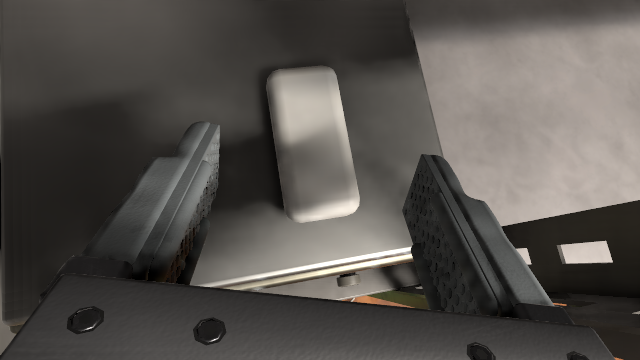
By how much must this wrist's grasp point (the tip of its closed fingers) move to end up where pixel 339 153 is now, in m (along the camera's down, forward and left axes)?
(-0.010, 0.048, -0.011)

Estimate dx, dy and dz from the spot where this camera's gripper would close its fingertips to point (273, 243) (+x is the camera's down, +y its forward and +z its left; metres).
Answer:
(0.038, 0.053, 0.024)

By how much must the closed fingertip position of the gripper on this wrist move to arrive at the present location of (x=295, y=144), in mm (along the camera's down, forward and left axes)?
(-14, 46, 12)

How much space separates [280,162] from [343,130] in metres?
0.038

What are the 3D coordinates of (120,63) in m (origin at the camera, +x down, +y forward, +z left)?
(-0.065, 0.218, 0.112)

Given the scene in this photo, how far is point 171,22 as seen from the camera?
228mm

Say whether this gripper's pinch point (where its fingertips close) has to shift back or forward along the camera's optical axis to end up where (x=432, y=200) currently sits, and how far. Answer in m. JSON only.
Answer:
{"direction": "back", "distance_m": 0.028}

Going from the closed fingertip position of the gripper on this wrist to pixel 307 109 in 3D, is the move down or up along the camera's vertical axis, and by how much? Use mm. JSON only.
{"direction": "up", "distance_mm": 33}

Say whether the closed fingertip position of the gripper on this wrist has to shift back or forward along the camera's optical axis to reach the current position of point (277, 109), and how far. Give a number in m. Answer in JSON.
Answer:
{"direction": "forward", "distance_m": 0.051}

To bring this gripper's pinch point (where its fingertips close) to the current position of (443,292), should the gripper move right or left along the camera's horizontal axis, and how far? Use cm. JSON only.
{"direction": "right", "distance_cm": 3.8}

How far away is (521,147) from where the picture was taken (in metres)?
0.396

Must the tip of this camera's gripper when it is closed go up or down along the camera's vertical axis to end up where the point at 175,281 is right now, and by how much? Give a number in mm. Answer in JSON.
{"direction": "down", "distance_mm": 31}

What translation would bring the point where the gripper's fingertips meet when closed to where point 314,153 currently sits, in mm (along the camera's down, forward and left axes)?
(-10, 46, 2)

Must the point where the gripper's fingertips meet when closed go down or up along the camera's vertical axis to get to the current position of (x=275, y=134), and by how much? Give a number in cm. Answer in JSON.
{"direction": "up", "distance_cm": 2.0}

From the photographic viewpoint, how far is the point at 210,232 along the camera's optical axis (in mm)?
204

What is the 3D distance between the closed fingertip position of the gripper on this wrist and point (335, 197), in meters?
0.045

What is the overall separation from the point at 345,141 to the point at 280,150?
0.034 metres

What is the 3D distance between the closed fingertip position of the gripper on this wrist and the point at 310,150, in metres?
0.048

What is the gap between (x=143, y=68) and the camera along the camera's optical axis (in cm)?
21.9

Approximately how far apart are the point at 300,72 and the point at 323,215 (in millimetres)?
78
